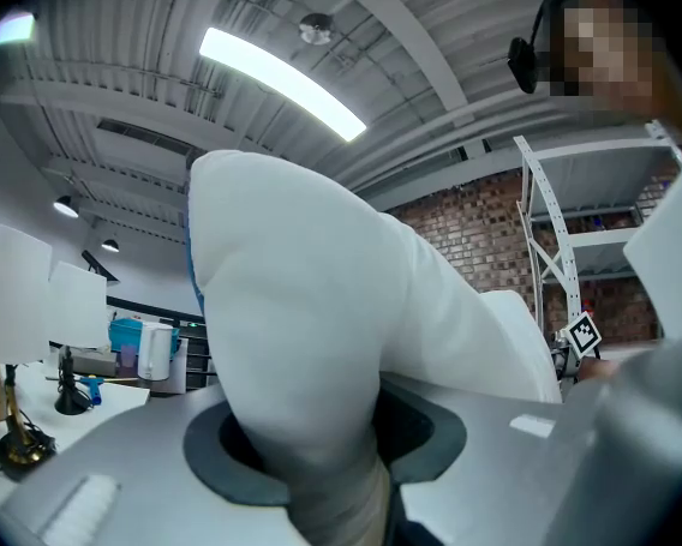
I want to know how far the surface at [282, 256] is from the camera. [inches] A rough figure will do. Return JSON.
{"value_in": 3}
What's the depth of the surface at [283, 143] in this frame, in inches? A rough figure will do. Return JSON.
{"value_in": 71}
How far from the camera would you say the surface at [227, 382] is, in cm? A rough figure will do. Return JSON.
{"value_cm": 6}
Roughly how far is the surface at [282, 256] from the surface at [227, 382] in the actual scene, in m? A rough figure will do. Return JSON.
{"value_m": 0.06}
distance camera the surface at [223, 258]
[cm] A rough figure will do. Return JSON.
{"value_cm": 6}
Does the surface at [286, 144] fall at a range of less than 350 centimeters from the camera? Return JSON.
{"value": true}
